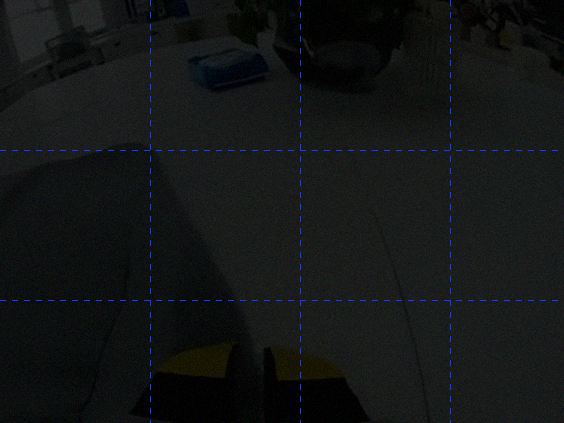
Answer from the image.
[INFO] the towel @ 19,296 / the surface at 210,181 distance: 20 cm
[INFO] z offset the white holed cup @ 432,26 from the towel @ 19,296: 13 cm
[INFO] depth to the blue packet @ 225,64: 44 cm
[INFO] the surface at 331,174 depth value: 26 cm
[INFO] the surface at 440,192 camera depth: 23 cm
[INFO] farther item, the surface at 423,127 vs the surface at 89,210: the surface at 423,127
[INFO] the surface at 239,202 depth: 23 cm
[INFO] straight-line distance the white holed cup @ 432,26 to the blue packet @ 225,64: 32 cm
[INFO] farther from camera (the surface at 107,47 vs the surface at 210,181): the surface at 107,47
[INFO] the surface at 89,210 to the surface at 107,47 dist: 288 cm
